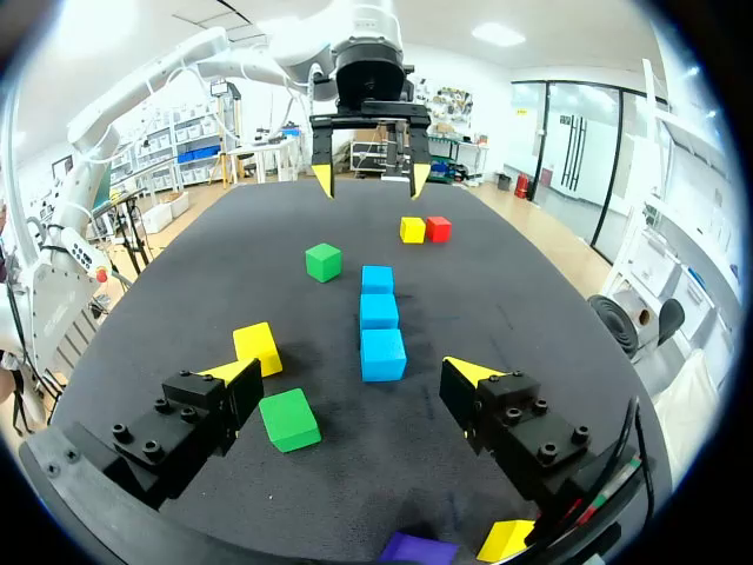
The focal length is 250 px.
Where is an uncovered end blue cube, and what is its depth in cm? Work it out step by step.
Position in the image: (382, 352)
Opposite edges: (361, 354), (405, 354)
Span in the image = 405 − 361 = 44 px
Physical span ≈ 3.1 cm
Distance = focal length × physical span / span in the image = 250 × 3.1 / 44 = 17.6 cm
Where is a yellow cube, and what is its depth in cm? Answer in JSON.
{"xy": [254, 344], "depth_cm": 16.5}
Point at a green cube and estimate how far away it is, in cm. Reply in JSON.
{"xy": [288, 418], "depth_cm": 12.3}
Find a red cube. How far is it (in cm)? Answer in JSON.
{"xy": [438, 226], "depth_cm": 35.9}
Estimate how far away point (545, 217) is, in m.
2.95
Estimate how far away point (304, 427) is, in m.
0.12
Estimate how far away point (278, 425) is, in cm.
11.8
